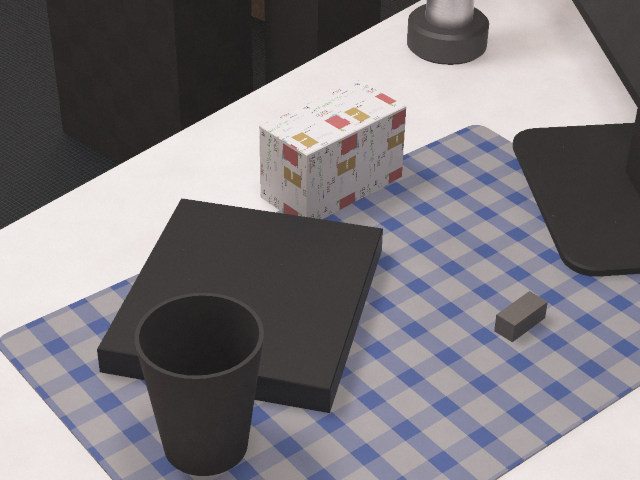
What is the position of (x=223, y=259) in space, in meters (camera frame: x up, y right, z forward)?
(-0.016, -0.078, 1.017)

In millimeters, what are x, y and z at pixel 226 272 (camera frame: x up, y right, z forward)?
(-26, -75, 1004)

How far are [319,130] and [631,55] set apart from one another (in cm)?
27.9

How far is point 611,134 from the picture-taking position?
120.3 cm

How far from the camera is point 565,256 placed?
3.455 ft

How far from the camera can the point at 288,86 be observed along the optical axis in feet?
4.233

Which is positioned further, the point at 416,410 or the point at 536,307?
the point at 536,307

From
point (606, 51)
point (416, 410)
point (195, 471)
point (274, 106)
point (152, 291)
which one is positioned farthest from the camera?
point (274, 106)

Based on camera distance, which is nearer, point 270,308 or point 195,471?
point 195,471

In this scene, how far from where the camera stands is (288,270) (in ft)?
3.303

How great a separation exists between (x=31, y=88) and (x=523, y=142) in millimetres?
1851

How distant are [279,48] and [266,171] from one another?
4.609 feet

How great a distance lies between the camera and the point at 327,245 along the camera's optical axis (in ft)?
3.391

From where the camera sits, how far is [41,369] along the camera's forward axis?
3.110 feet

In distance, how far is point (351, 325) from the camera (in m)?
0.956

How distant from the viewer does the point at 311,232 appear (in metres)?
1.047

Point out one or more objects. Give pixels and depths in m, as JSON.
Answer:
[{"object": "cup", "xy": [201, 403], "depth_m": 0.810}]

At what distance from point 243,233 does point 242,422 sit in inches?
9.33
